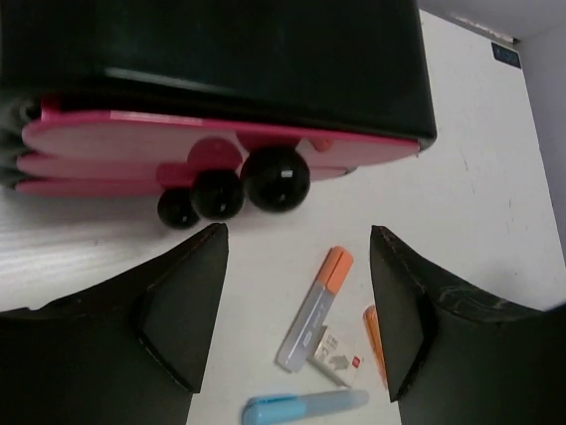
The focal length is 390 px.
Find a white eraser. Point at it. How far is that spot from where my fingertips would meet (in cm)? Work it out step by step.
Where the fingertips would meet: at (296, 234), depth ≈ 14.9 cm
White eraser: at (334, 359), depth ≈ 33.9 cm
Forward = object depth - fingertip depth = 33.9 - 14.9 = 19.0 cm
Right of the fingertips ≈ 2.6 cm
Down from the fingertips ≈ 13.1 cm
Total distance = sqrt(forward^2 + right^2 + down^2) = sqrt(19.0^2 + 2.6^2 + 13.1^2) = 23.2 cm
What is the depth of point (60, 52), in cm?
10.4
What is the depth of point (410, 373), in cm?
8.6
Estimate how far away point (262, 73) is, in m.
0.14
